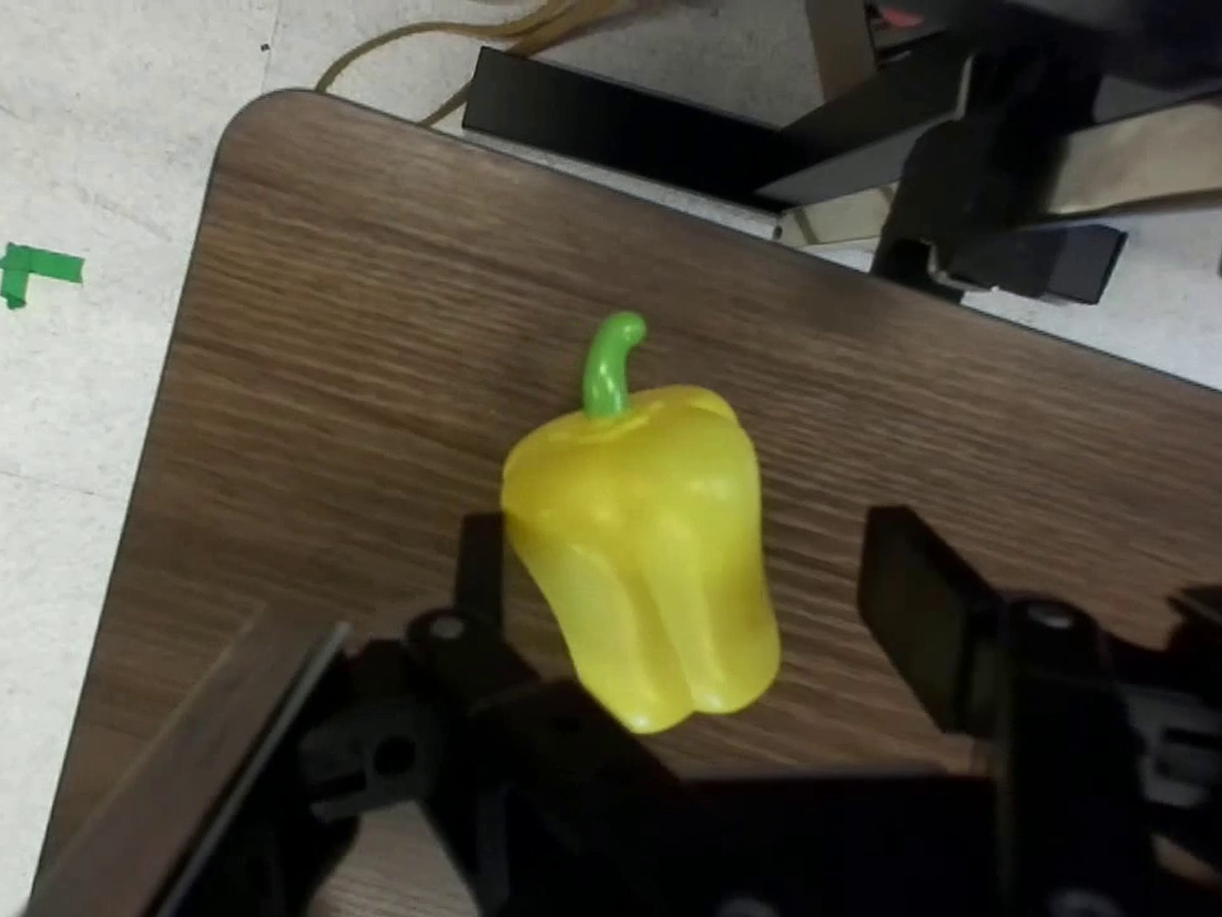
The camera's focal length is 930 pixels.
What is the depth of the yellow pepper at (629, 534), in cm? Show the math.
Real size ~ 4.2 cm
Endpoints: (536, 582), (758, 470)
Size in pixels = sqrt((758 - 536)**2 + (582 - 470)**2) = 249 px
Depth = focal length * real size / size in pixels = 930 * 4.2 / 249 = 15.7 cm
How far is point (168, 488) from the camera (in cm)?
18.9
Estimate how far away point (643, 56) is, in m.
0.801
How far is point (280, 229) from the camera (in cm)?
18.2
